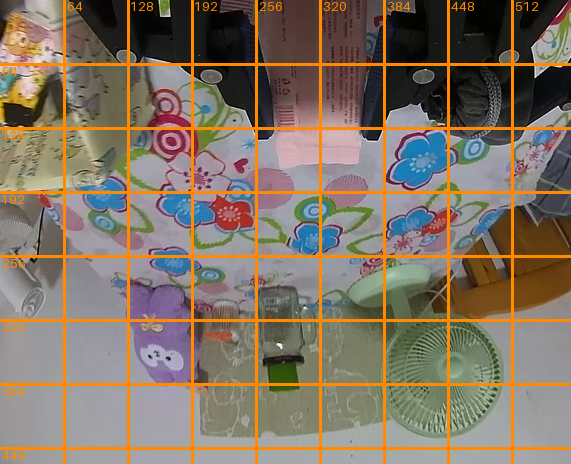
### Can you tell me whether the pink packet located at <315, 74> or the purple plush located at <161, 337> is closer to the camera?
The pink packet.

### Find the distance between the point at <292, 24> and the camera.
3.4 inches.

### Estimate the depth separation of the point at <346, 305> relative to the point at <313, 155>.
20.0 inches.

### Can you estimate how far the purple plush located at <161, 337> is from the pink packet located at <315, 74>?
20.2 inches.

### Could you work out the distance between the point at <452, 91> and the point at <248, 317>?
24.1 inches.

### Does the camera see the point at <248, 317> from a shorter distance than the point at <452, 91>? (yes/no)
No.

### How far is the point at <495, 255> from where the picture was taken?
27.7 inches.

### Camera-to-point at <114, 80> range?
5.2 inches.

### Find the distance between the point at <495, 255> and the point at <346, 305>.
19.8 inches.

